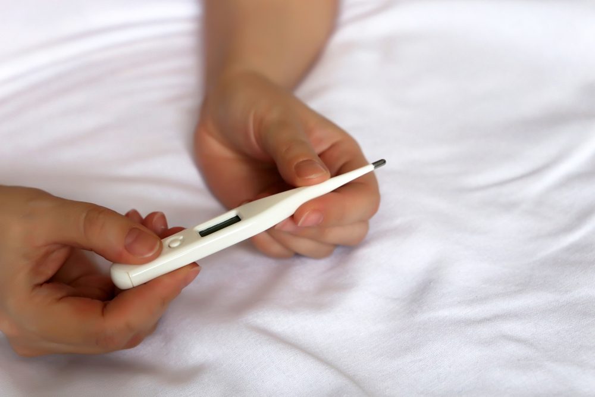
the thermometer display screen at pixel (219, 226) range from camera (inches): 16.2
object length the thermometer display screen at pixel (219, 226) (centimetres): 1.9
